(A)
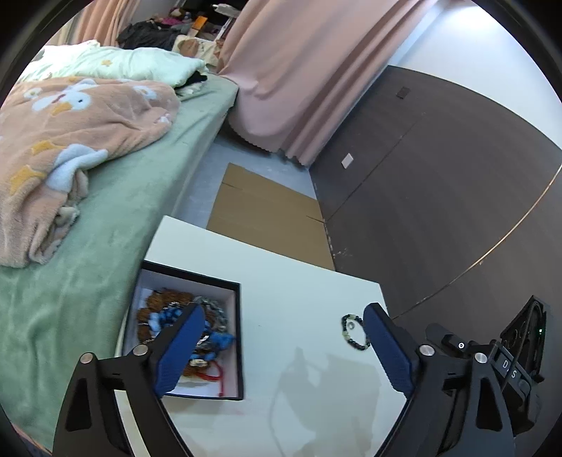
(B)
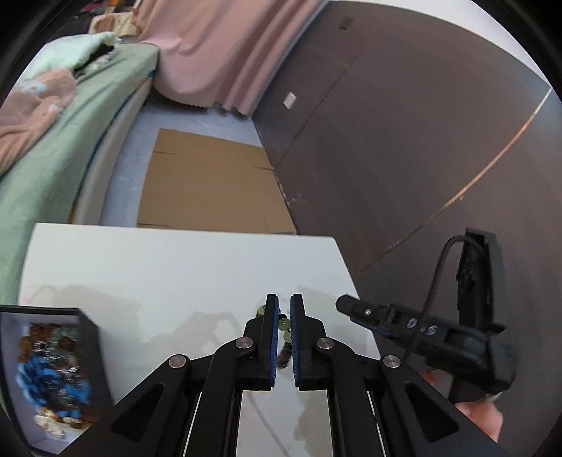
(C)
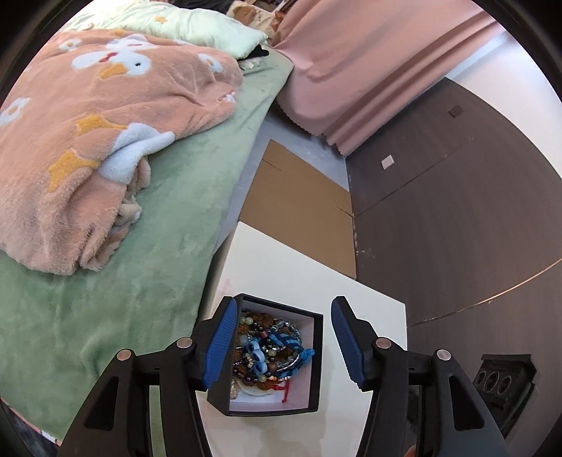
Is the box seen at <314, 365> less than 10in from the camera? yes
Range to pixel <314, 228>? 41.8in, roughly.
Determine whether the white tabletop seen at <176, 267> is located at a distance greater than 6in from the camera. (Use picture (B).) yes
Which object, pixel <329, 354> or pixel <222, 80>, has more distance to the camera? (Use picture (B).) My answer is pixel <222, 80>.
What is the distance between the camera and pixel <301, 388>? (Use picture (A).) 8.7in, roughly.
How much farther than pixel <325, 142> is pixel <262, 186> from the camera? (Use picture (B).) Roughly 8.6in.
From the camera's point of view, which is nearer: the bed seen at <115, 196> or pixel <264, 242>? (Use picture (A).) The bed seen at <115, 196>.
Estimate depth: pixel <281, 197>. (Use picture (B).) Somewhere near 41.7in.
